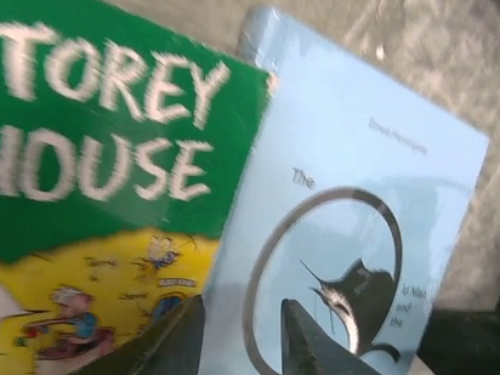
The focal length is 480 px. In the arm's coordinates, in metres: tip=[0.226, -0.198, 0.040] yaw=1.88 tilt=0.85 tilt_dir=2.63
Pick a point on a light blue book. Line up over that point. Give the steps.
Light blue book: at (358, 182)
Spot straight below the gripper: (200, 286)
Gap right in the image ≈ 0.076 m
Gap up in the image ≈ 0.028 m
Image right, in the arm's axes = (cos(yaw), sin(yaw)) = (cos(1.88), sin(1.88)) = (-0.304, 0.953)
Image up, in the arm's axes = (-sin(yaw), cos(yaw)) = (-0.953, -0.304)
Move = gap right * image right + gap up * image up = 0.076 * (-0.304, 0.953) + 0.028 * (-0.953, -0.304) = (-0.050, 0.064) m
Target = tip + move = (0.226, -0.198) + (-0.050, 0.064) = (0.176, -0.134) m
Distance to move = sqrt((-0.050)^2 + 0.064^2) = 0.081 m
Already lined up (within 0.02 m)? 0.081 >= 0.02, so no
